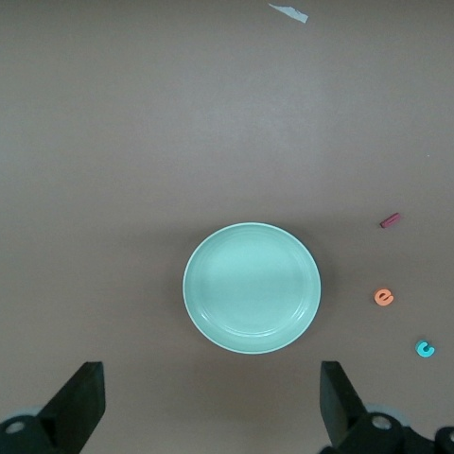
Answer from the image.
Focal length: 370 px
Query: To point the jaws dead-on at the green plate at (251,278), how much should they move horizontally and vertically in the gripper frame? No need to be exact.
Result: Move 3 cm to the right and 4 cm down.
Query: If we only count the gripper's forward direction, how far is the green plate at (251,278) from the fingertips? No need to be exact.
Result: 38 cm in the pointing direction.
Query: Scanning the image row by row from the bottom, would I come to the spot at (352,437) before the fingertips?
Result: Yes.
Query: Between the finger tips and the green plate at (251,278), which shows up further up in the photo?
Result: In the photo, the green plate at (251,278) appears further up.
